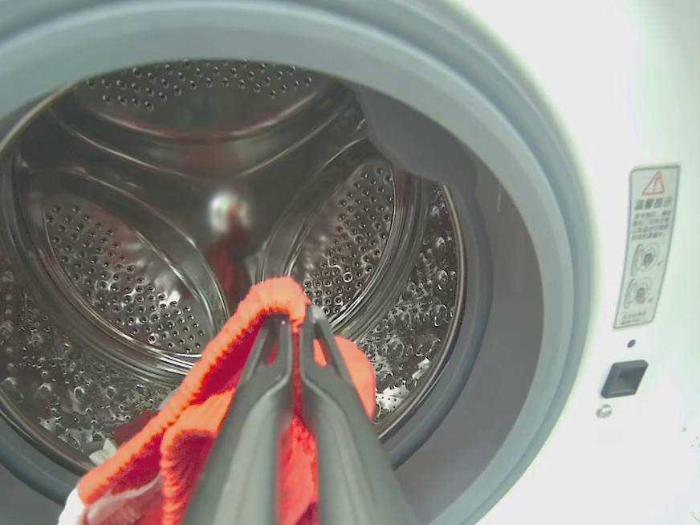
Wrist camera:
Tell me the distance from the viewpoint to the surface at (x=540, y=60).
12.3 centimeters
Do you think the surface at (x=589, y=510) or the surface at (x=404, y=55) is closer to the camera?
the surface at (x=404, y=55)
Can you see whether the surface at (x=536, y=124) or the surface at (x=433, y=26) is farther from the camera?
the surface at (x=536, y=124)
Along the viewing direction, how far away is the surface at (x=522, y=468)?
21.5 centimeters
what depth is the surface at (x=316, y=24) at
9.5 centimeters
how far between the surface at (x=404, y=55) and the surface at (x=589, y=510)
25.6 centimeters
